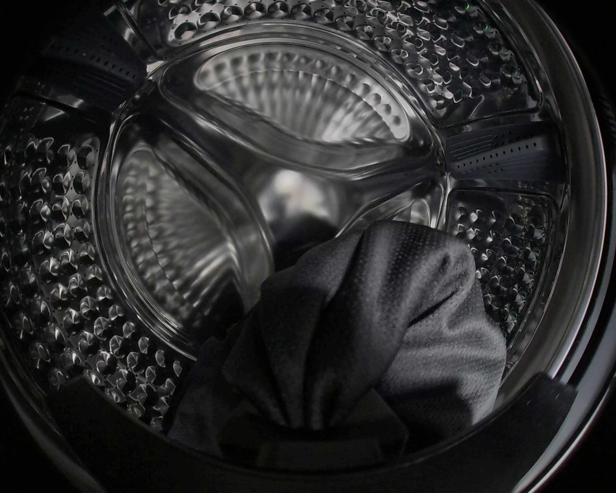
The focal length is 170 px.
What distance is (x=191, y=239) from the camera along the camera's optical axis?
6.33 inches

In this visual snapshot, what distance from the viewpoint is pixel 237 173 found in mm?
139

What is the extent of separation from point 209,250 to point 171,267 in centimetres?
6.0

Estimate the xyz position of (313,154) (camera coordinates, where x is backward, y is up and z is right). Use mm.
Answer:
(-147, 88, 7)

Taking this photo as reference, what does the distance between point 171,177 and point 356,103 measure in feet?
0.799

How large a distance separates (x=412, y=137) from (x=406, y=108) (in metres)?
0.050

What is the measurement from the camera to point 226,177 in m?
0.140

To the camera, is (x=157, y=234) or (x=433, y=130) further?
(x=433, y=130)

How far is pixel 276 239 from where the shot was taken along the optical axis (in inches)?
6.25

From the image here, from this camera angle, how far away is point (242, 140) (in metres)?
0.133

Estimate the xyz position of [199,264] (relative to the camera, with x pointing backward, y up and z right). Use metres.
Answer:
(-0.170, -0.021, -0.123)

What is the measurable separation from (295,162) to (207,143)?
0.293 ft

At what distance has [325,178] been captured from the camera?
156 millimetres

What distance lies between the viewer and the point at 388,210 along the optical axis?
19.5 cm

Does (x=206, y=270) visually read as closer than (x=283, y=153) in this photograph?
No

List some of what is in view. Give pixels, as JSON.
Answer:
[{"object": "drum", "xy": [64, 257]}]

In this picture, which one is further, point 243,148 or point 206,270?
point 206,270

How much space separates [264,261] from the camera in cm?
16.1
